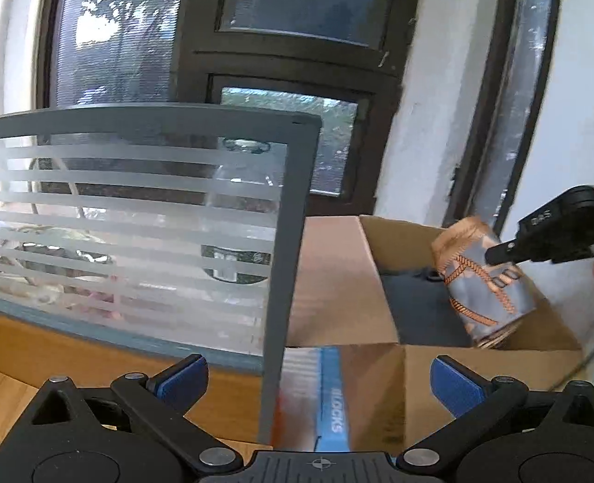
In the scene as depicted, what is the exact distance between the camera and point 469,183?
894 millimetres

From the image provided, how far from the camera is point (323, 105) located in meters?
1.11

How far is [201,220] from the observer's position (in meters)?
0.24

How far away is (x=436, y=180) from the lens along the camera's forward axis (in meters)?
1.06

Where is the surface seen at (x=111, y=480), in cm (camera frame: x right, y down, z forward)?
(-3.5, 4.2, 4.6)

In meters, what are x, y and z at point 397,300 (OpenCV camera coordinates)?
(0.157, 0.092, 0.525)

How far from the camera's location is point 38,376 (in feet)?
1.03

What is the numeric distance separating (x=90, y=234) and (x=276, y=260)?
154 mm

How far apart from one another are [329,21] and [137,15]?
67.9 cm

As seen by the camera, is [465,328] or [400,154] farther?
[400,154]

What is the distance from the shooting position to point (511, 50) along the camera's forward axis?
66.0 cm

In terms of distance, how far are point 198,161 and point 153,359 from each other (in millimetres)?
185

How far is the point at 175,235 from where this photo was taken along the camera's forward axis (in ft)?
0.80

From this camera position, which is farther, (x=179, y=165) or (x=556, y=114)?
(x=556, y=114)

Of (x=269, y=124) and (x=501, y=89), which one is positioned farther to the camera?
(x=501, y=89)

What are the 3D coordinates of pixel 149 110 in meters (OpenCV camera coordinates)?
(-0.094, -0.085, 0.198)

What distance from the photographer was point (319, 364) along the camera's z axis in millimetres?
560

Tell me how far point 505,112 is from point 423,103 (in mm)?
346

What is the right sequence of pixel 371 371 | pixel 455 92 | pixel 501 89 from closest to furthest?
1. pixel 371 371
2. pixel 501 89
3. pixel 455 92

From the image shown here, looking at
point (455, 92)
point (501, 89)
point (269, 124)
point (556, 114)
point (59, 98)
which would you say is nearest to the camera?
point (269, 124)

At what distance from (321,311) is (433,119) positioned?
921mm

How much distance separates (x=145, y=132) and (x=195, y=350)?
7.28 inches

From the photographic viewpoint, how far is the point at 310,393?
51.3 cm
